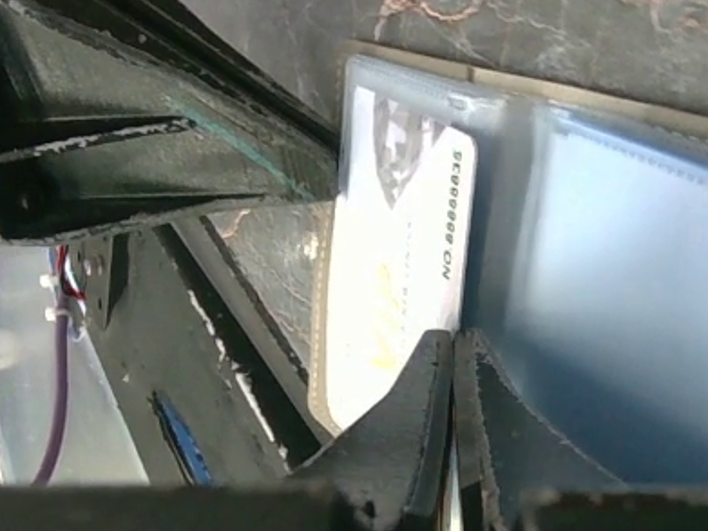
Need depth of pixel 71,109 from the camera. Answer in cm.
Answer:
Looks like 18.7 cm.
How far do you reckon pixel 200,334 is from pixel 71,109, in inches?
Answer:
5.4 in or so.
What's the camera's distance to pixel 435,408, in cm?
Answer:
Pixel 435,408 sits about 10.1 cm away.
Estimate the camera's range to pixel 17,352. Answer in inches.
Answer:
I'd estimate 27.4 in.
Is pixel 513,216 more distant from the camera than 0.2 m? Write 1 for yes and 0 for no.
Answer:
0
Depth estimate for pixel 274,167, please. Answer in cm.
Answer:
18.6 cm from the camera.
